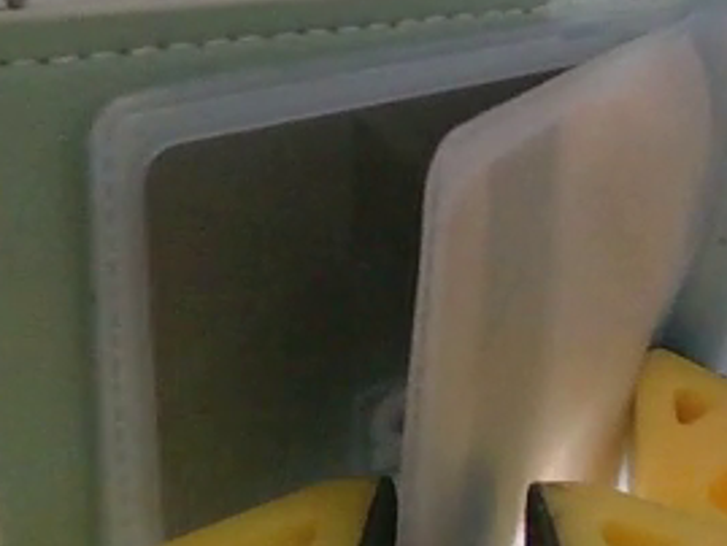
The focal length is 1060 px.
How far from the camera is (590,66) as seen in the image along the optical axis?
100 mm

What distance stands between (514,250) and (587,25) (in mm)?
25

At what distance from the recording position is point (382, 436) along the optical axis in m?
0.105

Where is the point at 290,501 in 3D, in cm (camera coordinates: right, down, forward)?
(-0.6, 1.8, 8.7)

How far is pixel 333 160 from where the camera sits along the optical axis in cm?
9.0

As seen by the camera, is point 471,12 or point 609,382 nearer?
point 471,12

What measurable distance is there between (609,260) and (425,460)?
31 mm

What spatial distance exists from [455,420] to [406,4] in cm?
3.8

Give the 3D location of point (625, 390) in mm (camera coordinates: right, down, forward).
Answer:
(31, 14, 123)

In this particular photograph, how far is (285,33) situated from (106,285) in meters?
0.025

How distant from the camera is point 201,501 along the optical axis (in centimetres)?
9.7

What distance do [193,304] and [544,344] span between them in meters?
0.038

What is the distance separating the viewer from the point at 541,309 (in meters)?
0.105

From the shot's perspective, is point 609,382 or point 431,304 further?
point 609,382

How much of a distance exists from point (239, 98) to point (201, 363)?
2.3cm

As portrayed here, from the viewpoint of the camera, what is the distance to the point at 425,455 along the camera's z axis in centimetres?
9.6

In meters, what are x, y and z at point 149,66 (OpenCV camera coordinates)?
(-0.017, -0.016, 0.082)

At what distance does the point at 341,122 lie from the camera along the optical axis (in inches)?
3.50

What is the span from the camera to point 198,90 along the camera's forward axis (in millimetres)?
84

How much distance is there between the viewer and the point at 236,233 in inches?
3.49

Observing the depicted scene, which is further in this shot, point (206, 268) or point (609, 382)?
point (609, 382)
